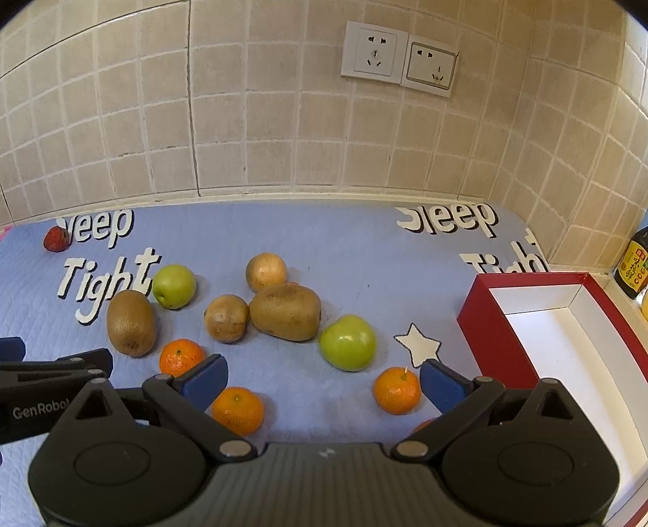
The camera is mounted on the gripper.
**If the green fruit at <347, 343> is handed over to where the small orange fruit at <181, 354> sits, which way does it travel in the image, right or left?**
left

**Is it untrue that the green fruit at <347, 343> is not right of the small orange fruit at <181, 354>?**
yes

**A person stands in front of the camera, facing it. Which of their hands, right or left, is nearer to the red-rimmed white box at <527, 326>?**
left

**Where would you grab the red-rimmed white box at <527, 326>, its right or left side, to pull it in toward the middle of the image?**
left

